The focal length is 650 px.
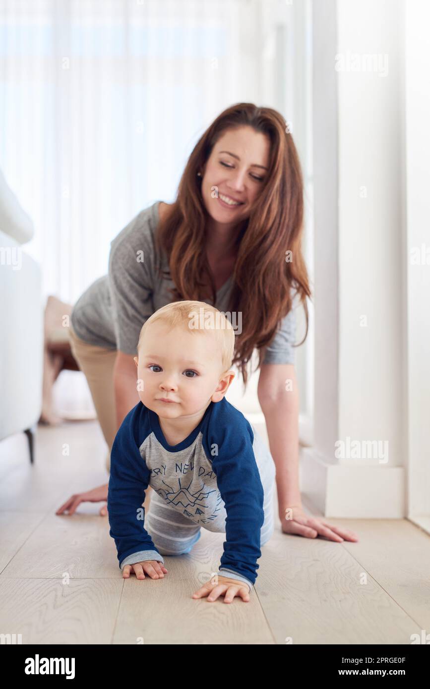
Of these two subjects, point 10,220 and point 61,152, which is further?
point 61,152

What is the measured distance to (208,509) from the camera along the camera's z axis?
111 cm

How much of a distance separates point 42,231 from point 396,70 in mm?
2759

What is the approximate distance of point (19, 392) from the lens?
170 cm

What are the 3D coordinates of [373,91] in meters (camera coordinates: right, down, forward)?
(0.37, -0.59, 1.52)

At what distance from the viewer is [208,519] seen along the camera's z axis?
3.70 ft

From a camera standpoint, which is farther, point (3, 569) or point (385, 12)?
point (385, 12)

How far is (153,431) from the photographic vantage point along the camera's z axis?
106 cm

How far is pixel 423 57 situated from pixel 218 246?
63cm

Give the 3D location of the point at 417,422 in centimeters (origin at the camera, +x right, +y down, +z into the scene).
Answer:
(46, 18, 147)

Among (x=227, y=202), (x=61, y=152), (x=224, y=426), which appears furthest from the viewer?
(x=61, y=152)

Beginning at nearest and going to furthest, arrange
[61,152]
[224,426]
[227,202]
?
1. [224,426]
2. [227,202]
3. [61,152]

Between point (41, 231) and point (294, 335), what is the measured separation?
9.06 ft

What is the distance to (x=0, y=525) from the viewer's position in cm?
139

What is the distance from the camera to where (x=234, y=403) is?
3.73m

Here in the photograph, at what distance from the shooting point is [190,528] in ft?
3.86

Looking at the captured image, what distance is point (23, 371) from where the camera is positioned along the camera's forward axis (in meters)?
1.77

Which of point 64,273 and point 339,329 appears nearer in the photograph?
point 339,329

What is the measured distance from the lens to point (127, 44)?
3.84 m

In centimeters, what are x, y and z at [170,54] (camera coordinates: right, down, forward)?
(-27, -175, 389)

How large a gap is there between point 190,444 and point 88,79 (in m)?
3.40

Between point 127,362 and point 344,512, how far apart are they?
615 millimetres

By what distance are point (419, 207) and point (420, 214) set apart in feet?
0.05
